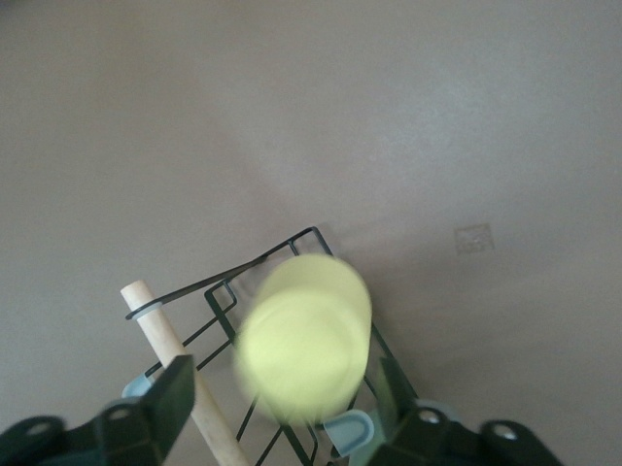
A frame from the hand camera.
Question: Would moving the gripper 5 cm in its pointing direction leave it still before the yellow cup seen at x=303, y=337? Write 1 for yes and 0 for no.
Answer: 0

